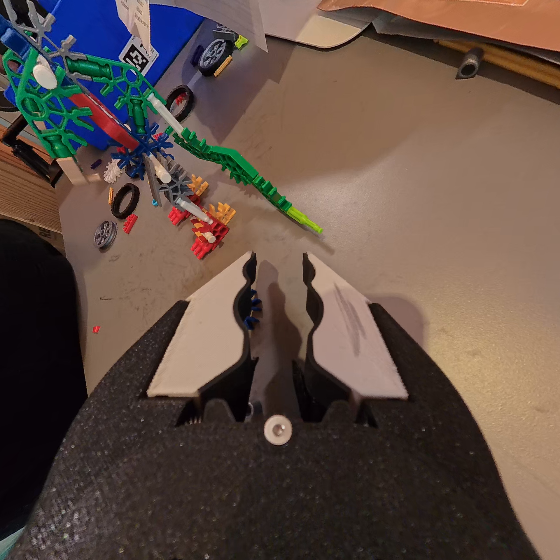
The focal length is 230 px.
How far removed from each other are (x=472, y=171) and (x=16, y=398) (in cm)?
36.1

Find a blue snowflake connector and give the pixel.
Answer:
(253,309)

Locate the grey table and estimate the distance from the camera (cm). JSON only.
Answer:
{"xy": [424, 212], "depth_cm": 13.0}

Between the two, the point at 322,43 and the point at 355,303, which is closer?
the point at 355,303

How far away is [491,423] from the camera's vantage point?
0.10 m

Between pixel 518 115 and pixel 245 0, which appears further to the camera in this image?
pixel 245 0

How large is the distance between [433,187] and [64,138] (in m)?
0.18

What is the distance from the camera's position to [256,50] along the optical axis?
239 millimetres

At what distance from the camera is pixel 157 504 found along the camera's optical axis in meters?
0.04

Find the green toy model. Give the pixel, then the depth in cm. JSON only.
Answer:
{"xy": [91, 100], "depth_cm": 11.8}

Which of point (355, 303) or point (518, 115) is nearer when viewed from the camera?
point (355, 303)

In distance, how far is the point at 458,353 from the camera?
108mm

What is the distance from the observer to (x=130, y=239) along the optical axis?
0.27 m

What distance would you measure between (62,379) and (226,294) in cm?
24.9

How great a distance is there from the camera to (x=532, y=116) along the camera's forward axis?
117 mm

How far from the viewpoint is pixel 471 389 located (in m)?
0.10

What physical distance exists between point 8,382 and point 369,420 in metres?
0.28

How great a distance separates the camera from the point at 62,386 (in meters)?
0.23

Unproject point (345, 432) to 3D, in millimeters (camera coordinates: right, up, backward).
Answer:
(14, -33, -51)

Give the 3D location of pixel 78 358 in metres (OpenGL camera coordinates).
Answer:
(-0.218, -0.085, -0.253)
